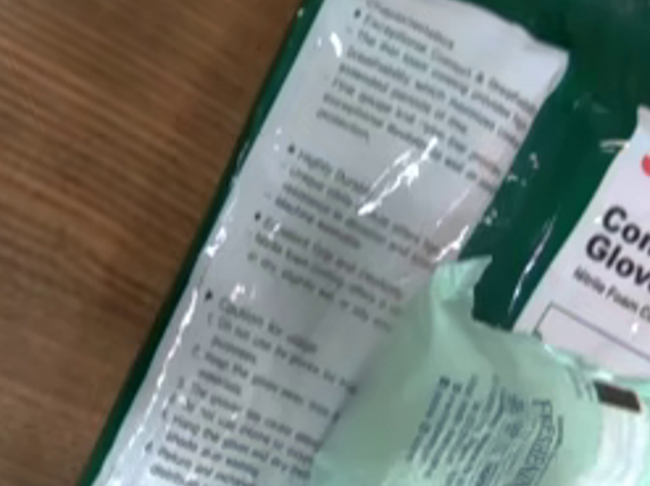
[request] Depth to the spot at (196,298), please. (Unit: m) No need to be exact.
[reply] That's 0.18 metres.
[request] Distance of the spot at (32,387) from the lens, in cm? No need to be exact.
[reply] Maybe 17 centimetres.
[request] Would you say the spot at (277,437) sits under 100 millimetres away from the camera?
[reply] No
